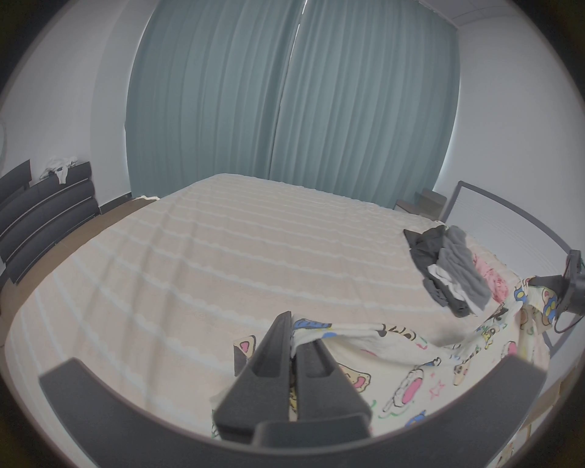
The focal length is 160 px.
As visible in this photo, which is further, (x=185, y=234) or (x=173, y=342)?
(x=185, y=234)

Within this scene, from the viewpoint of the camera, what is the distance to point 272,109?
3.323 feet

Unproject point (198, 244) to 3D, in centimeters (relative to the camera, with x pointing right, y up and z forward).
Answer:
(-22.9, -2.6, 35.4)

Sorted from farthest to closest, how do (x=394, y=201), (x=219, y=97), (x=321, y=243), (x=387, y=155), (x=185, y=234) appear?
(x=394, y=201), (x=387, y=155), (x=219, y=97), (x=321, y=243), (x=185, y=234)

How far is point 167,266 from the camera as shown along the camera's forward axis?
26.9 centimetres

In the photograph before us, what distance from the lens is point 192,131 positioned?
107.7 centimetres

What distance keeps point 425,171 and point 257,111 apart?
1.69m

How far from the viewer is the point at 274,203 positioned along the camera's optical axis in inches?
27.32

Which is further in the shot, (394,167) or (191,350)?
(394,167)

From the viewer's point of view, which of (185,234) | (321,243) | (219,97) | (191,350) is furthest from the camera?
(219,97)

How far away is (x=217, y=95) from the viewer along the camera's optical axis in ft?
3.08

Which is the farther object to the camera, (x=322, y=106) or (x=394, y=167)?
(x=394, y=167)

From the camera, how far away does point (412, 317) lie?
0.872ft

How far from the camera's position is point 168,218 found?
1.379 feet

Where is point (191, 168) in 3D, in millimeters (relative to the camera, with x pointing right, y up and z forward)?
(-924, 599, 1241)

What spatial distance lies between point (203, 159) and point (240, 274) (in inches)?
52.94

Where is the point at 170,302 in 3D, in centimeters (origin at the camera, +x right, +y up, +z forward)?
(-20.0, -11.4, 20.9)

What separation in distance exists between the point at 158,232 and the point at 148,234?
1.12 inches

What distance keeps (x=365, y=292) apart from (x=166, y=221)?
22.80 inches

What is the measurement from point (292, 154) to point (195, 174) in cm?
90.5

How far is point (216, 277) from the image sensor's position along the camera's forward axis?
11.12 inches

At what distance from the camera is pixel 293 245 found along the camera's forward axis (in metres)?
0.43

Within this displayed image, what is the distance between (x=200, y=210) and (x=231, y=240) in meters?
0.22
